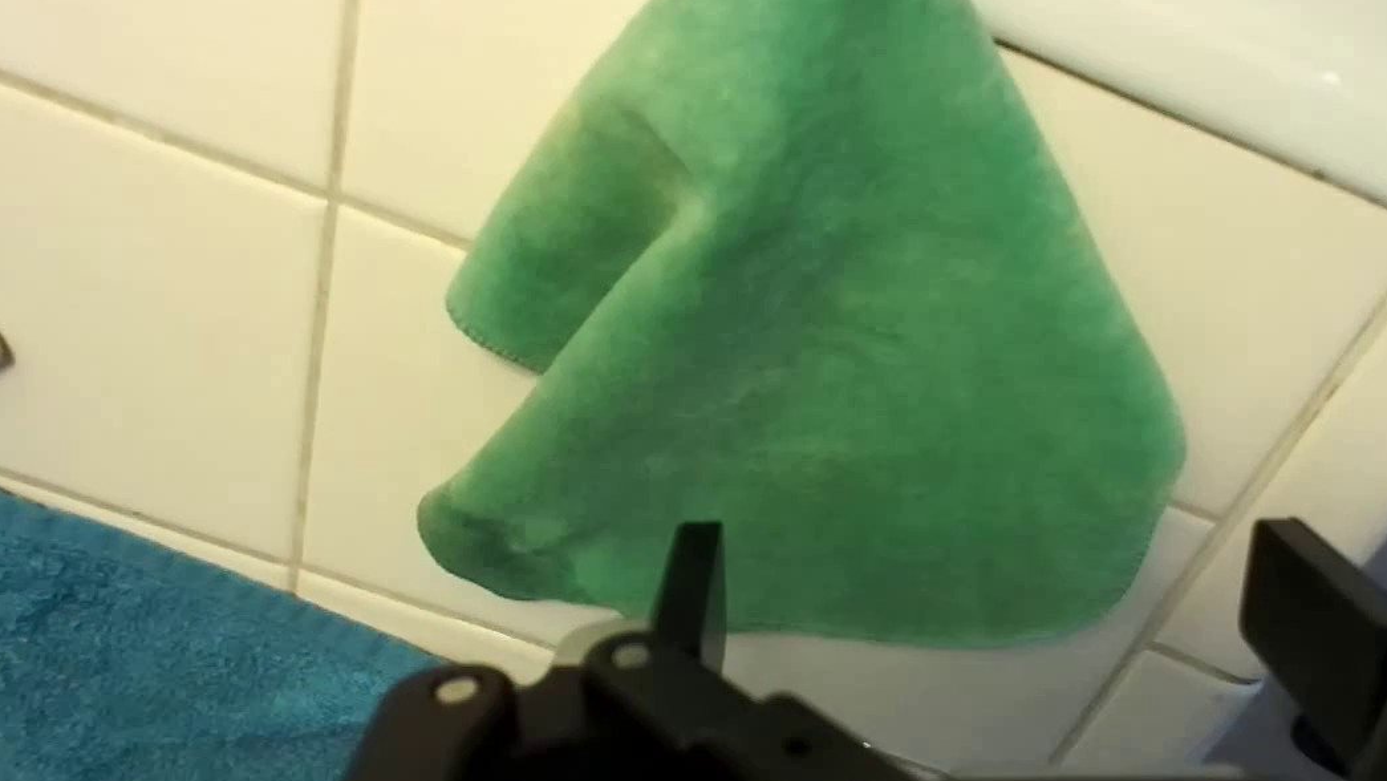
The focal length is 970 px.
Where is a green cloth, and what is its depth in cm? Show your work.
Position in the image: (828, 351)
Opposite edges: (464, 262), (1129, 314)
Size in the image = sqrt((1129 - 464)**2 + (314 - 262)**2) = 667 px
Actual size ~ 14.5 cm
Distance from the camera = focal length * actual size / size in the image = 970 * 14.5 / 667 = 21.1 cm
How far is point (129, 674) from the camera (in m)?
0.289
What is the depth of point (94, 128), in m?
0.220
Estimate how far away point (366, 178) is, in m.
0.220
